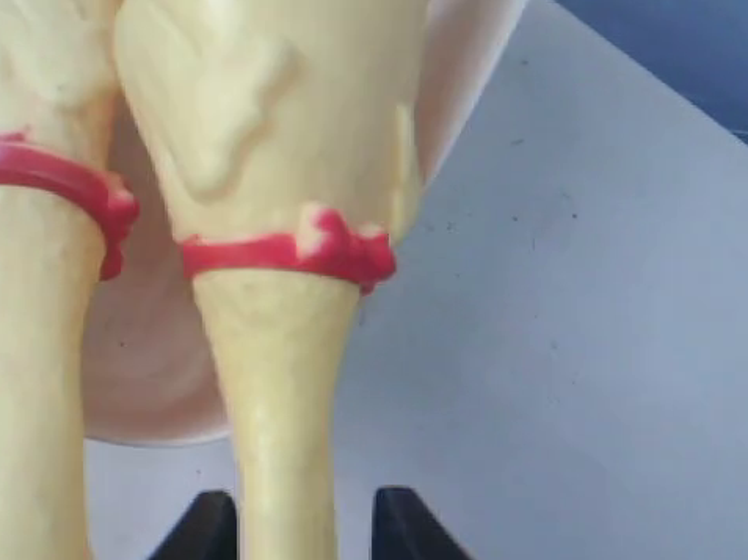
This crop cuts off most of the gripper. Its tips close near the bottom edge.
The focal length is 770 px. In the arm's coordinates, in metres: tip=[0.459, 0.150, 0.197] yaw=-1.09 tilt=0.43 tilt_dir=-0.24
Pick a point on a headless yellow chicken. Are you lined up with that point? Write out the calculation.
Headless yellow chicken: at (272, 101)
Spot straight below the gripper: (246, 488)
Gap right in the image ≈ 0.005 m
Gap up in the image ≈ 0.079 m
Image right, in the arm's axes = (cos(yaw), sin(yaw)) = (cos(-1.09), sin(-1.09)) = (0.462, -0.887)
Image up, in the arm's axes = (-sin(yaw), cos(yaw)) = (0.887, 0.462)
Move = gap right × image right + gap up × image up = 0.005 × (0.462, -0.887) + 0.079 × (0.887, 0.462) = (0.072, 0.032) m
Goal = tip + move = (0.459, 0.150) + (0.072, 0.032) = (0.531, 0.182) m
Distance to move = √(0.072² + 0.032²) = 0.079 m
Lined up (within 0.02 m)? 0.079 ≥ 0.02, so no
